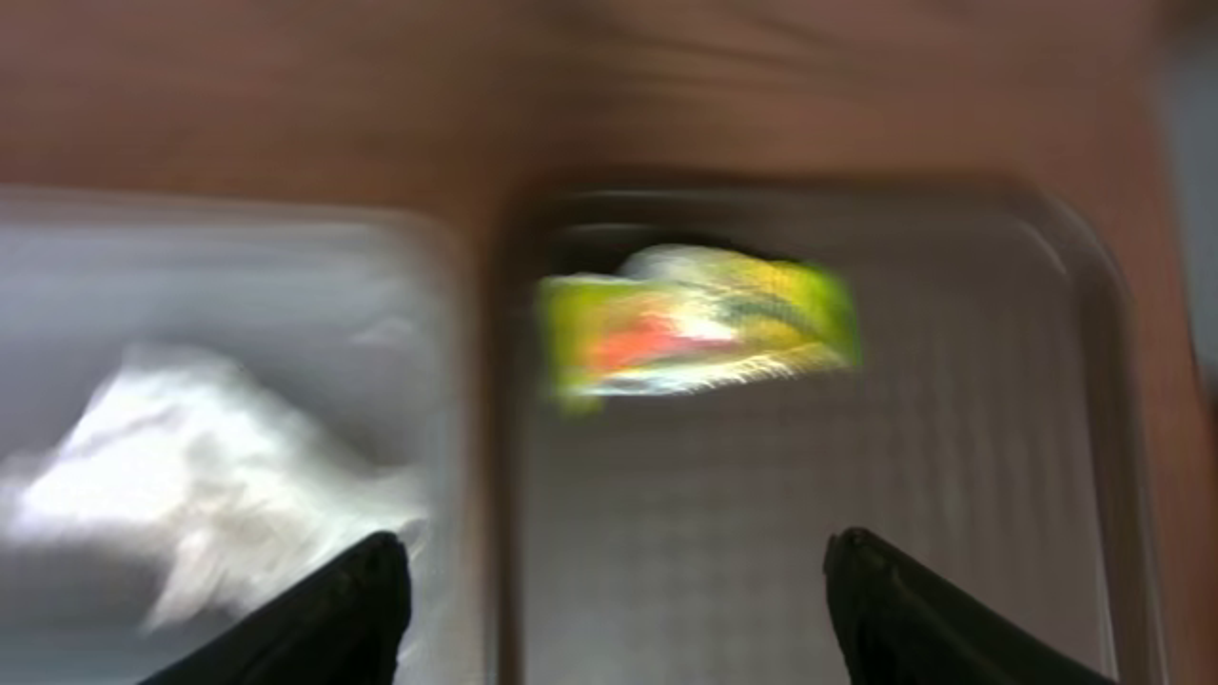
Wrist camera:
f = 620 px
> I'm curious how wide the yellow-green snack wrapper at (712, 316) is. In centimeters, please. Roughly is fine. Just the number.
6
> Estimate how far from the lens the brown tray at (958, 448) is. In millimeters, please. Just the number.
286
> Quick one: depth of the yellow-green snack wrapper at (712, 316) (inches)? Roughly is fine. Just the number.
10
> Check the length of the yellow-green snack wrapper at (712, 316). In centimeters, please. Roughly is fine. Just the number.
14
